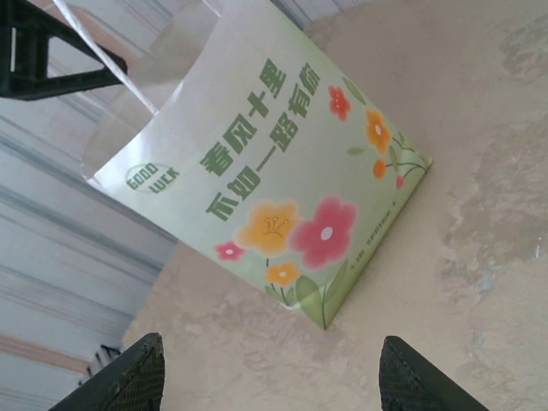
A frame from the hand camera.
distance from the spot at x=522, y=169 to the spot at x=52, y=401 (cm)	83
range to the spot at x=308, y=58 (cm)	30
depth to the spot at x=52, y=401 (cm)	73
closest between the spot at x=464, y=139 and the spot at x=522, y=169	spot at x=522, y=169
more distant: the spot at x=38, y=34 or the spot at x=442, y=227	spot at x=442, y=227
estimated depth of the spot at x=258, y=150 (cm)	28
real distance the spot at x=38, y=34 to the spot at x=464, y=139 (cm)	38
